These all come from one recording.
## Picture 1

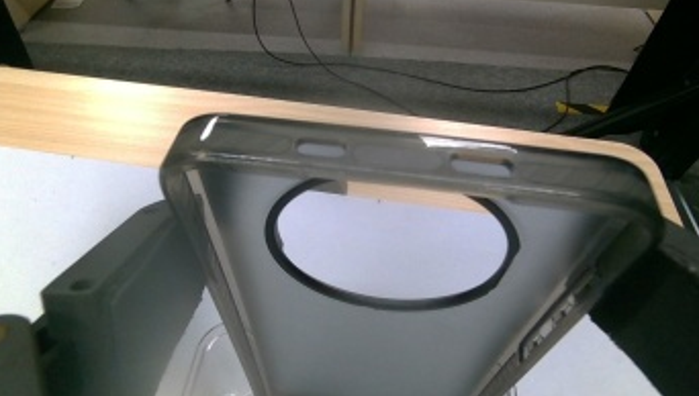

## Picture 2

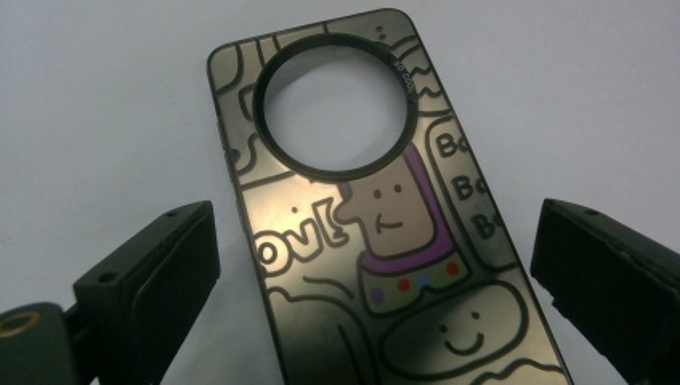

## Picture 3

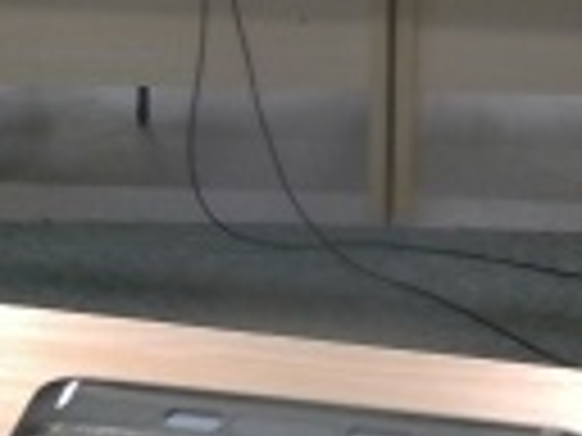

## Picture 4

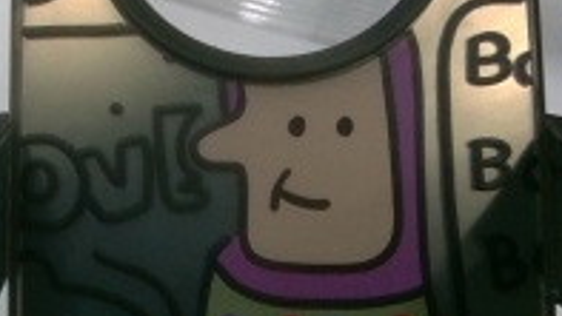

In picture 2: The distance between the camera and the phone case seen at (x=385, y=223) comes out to 4.3 inches.
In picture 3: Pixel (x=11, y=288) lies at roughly 62.5 inches from the camera.
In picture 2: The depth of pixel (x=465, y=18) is 5.8 inches.
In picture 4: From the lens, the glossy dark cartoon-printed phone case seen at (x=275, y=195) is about 3.3 inches away.
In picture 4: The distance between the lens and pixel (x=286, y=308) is 3.3 inches.
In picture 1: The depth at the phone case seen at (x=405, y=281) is 9.4 inches.
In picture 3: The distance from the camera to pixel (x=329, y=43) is 57.0 inches.
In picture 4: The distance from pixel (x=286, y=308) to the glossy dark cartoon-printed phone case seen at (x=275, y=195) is 0.6 inches.
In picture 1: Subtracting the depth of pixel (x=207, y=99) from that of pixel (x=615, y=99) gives 30.5 inches.
